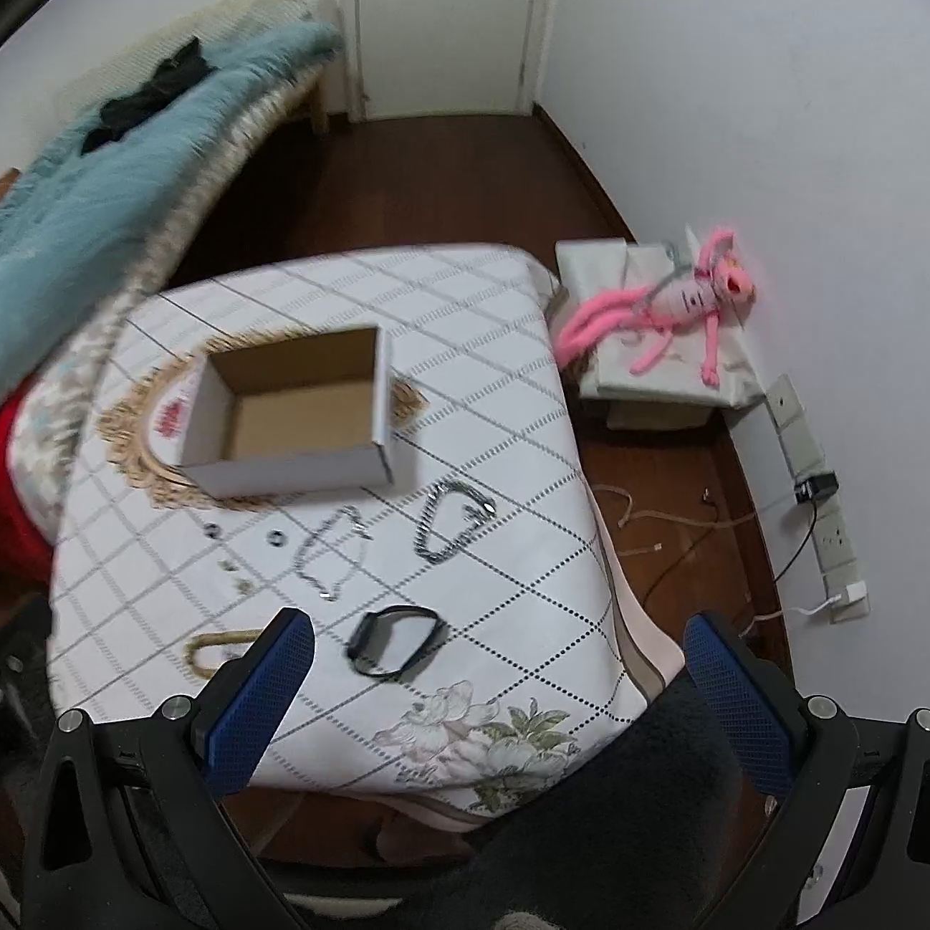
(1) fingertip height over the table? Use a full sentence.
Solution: The tool tip's height over the table is 21.0 cm.
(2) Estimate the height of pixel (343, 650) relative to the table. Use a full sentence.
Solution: Measured up from the table, pixel (343, 650) is at 0.0 cm.
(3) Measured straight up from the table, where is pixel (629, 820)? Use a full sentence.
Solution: Measured up from the table, pixel (629, 820) is at 2.2 cm.
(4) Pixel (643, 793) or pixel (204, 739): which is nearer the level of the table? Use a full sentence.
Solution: Of pixel (643, 793) and pixel (204, 739), pixel (643, 793) is lower.
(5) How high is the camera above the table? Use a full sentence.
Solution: The lens's height over the table is 34.3 cm.
